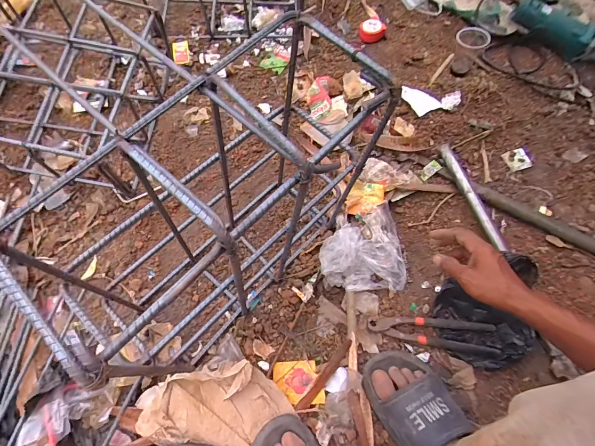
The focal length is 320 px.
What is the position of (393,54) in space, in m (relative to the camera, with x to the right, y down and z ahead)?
(0.253, -0.447, 0.856)

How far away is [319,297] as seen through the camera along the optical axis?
2.015 feet

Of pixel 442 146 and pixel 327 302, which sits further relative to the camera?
pixel 442 146

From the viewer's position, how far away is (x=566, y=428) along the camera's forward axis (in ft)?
0.753

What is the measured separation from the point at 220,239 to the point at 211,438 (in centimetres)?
43.5

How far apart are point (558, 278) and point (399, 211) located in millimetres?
317

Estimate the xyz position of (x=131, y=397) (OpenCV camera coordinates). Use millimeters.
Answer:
(-281, 295, 543)

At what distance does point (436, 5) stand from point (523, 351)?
2.954ft

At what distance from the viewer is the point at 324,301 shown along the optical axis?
0.610m

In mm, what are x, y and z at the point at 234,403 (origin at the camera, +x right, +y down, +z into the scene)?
(-107, 304, 548)

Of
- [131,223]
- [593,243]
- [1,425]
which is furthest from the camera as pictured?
[593,243]

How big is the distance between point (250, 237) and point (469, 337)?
0.452 meters

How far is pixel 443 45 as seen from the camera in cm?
85.9

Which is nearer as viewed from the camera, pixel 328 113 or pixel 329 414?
pixel 329 414

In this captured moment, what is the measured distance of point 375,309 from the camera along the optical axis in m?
0.607

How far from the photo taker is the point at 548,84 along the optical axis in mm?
844

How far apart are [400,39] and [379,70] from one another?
67.6cm

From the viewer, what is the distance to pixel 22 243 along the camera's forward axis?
0.640 meters

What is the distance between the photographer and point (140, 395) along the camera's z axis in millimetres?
552

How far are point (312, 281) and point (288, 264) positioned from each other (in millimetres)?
59

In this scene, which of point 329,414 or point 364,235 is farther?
point 364,235

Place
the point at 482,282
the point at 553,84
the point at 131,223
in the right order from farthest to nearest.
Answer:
the point at 553,84
the point at 482,282
the point at 131,223

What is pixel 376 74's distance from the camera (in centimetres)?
35.1
